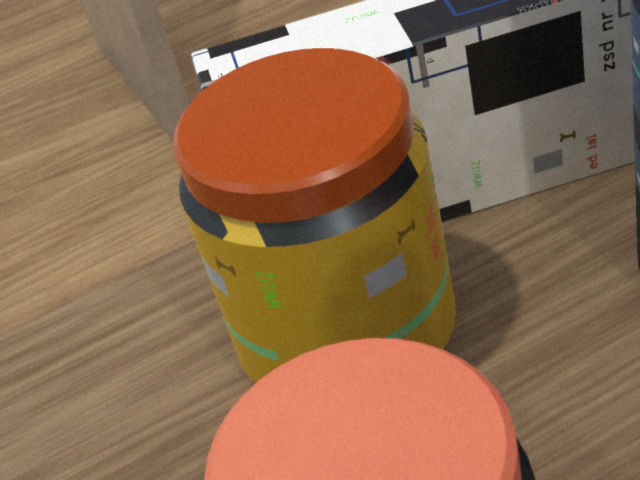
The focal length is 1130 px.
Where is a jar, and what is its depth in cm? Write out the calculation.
Pixel: (314, 206)
Endpoints: (192, 231), (435, 187)
Size in pixels = sqrt((435 - 192)**2 + (231 - 187)**2) = 247 px
Physical size ~ 7.9 cm
Depth = focal length * physical size / size in pixels = 1130 * 7.9 / 247 = 36.1 cm
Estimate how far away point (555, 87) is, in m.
0.43
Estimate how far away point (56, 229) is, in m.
1.70
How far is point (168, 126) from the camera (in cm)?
178.4
